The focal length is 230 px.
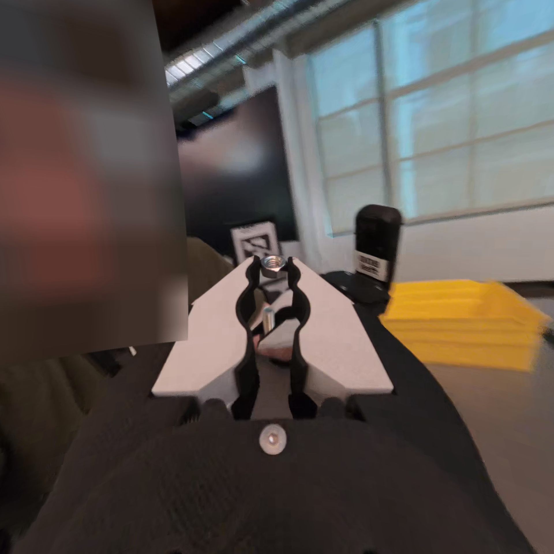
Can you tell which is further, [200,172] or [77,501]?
[200,172]

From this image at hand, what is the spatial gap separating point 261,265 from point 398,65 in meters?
3.277

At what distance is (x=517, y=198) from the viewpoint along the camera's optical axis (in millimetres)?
2223

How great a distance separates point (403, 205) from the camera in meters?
2.632

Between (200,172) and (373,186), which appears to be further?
(373,186)

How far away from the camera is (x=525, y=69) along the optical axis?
6.540ft

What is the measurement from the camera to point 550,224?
2125mm

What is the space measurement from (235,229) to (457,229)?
99.36 inches

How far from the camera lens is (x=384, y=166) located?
8.547ft

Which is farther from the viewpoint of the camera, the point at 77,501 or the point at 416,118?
the point at 416,118

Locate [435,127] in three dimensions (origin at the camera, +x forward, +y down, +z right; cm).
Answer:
(233.5, -150.6, 159.3)

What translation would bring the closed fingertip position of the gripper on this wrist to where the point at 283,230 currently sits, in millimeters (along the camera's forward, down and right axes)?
(1473, -309, 49)

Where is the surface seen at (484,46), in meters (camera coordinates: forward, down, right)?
(2.055, -2.042, 1.830)

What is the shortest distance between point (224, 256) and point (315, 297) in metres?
1.898

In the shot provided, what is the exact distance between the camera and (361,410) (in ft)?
0.194

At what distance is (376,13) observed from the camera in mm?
2250

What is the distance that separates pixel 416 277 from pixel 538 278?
3.346 feet

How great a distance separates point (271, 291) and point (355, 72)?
110.15 inches

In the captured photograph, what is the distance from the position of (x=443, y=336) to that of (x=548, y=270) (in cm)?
289.5

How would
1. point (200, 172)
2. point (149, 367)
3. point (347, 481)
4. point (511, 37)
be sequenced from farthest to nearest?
point (511, 37)
point (200, 172)
point (149, 367)
point (347, 481)

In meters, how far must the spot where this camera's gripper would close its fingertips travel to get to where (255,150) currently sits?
1.637

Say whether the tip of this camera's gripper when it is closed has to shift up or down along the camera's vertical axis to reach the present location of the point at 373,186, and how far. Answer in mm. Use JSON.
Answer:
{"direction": "up", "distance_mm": 1034}

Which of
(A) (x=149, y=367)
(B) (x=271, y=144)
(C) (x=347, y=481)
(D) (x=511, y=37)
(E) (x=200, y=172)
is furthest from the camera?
(D) (x=511, y=37)

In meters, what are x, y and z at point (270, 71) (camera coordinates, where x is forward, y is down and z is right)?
(2.541, -2.242, -0.068)

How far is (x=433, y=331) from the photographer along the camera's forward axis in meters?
0.428

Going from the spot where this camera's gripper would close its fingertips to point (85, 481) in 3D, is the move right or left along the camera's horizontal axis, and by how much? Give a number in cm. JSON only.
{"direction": "left", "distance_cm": 3.7}

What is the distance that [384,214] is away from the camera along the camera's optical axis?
220 millimetres
